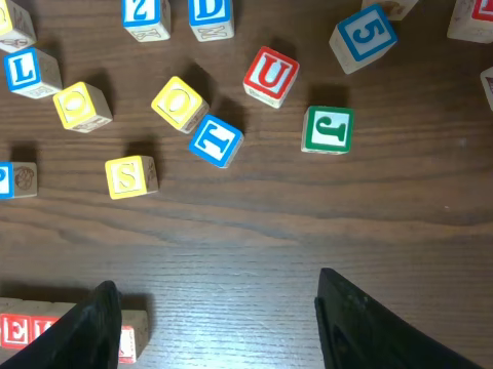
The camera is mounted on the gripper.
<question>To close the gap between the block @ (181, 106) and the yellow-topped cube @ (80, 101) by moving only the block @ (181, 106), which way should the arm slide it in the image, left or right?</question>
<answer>Left</answer>
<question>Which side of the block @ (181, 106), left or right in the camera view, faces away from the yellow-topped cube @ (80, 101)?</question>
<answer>Right</answer>
